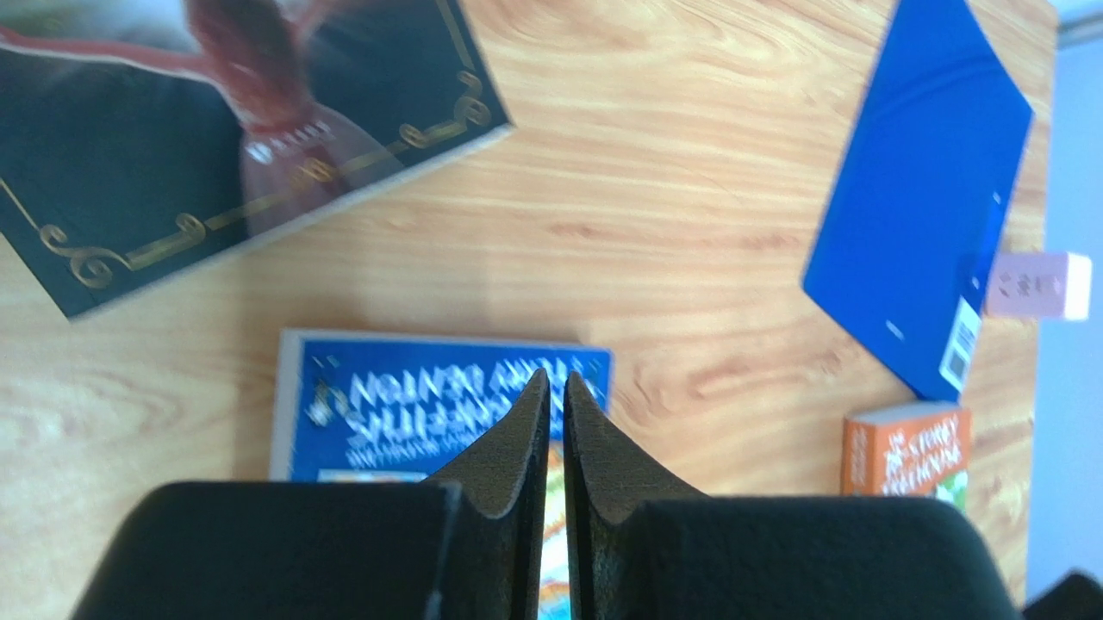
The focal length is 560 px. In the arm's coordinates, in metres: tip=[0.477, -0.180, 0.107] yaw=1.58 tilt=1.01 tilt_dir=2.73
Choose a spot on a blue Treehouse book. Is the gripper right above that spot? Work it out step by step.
Blue Treehouse book: at (414, 401)
Going straight down, the gripper lands at: (461, 368)
Offset right in the picture: about -0.017 m
Offset up in the picture: about -0.011 m
Picture right, in the arm's axes = (cos(yaw), sin(yaw)) = (cos(1.58), sin(1.58)) = (-0.009, 1.000)
Picture up, in the arm's axes = (-sin(yaw), cos(yaw)) = (-1.000, -0.009)
Move = offset right * picture right + offset up * picture up = -0.017 * (-0.009, 1.000) + (-0.011) * (-1.000, -0.009) = (0.011, -0.017) m
Target = tip + move = (0.477, -0.180) + (0.011, -0.017) = (0.488, -0.197) m
Distance to move = sqrt(0.011^2 + (-0.017)^2) = 0.02025 m
Lined up (within 0.02 m)? 0.02025 >= 0.02, so no
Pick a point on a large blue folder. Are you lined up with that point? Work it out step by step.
Large blue folder: at (926, 195)
Going straight down, the gripper lands at: (461, 368)
Offset right in the picture: about 0.399 m
Offset up in the picture: about 0.120 m
Picture right, in the arm's axes = (cos(yaw), sin(yaw)) = (cos(1.58), sin(1.58)) = (-0.009, 1.000)
Picture up, in the arm's axes = (-sin(yaw), cos(yaw)) = (-1.000, -0.009)
Move = offset right * picture right + offset up * picture up = 0.399 * (-0.009, 1.000) + 0.120 * (-1.000, -0.009) = (-0.124, 0.398) m
Target = tip + move = (0.477, -0.180) + (-0.124, 0.398) = (0.353, 0.218) m
Distance to move = sqrt((-0.124)^2 + 0.398^2) = 0.417 m
Lined up (within 0.02 m)? 0.417 >= 0.02, so no
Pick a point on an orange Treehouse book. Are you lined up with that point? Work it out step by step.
Orange Treehouse book: at (906, 453)
Going straight down, the gripper lands at: (461, 368)
Offset right in the picture: about 0.344 m
Offset up in the picture: about -0.074 m
Picture right, in the arm's axes = (cos(yaw), sin(yaw)) = (cos(1.58), sin(1.58)) = (-0.009, 1.000)
Picture up, in the arm's axes = (-sin(yaw), cos(yaw)) = (-1.000, -0.009)
Move = offset right * picture right + offset up * picture up = 0.344 * (-0.009, 1.000) + (-0.074) * (-1.000, -0.009) = (0.071, 0.345) m
Target = tip + move = (0.477, -0.180) + (0.071, 0.345) = (0.548, 0.165) m
Distance to move = sqrt(0.071^2 + 0.345^2) = 0.352 m
Lined up (within 0.02 m)? 0.352 >= 0.02, so no
